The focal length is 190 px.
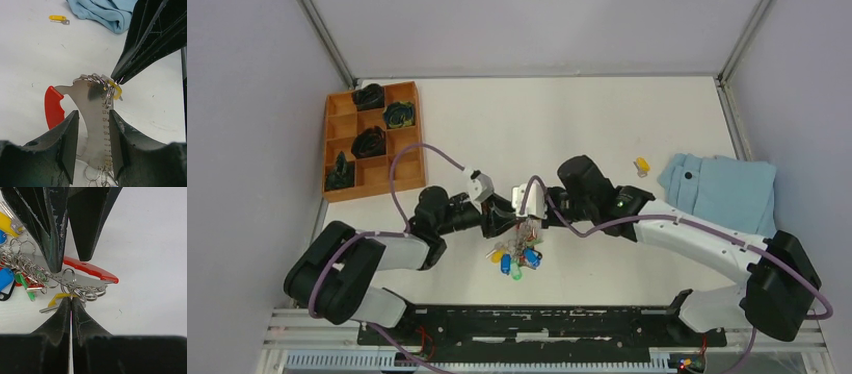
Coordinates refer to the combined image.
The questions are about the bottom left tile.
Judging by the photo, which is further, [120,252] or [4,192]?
[120,252]

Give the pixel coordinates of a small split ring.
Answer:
(69, 281)

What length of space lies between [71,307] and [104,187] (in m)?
0.09

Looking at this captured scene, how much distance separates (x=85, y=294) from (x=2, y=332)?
0.539ft

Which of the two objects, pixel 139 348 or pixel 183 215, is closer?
pixel 139 348

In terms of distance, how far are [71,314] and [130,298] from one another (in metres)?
0.24

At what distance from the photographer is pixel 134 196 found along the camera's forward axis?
0.34 metres

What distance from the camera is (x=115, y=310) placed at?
327 millimetres

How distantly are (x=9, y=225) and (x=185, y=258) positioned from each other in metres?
0.34

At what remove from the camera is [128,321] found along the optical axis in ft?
1.12

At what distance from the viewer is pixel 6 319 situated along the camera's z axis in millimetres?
250

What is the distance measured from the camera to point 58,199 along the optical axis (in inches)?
4.23

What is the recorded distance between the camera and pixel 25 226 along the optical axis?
0.15m

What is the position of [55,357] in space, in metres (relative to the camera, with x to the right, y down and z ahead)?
(-0.010, 0.019, 0.046)

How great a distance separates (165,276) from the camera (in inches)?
14.68

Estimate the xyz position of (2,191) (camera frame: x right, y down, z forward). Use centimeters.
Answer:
(-6.8, -6.8, 13.4)

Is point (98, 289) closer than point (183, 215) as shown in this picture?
Yes

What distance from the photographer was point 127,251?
334 millimetres
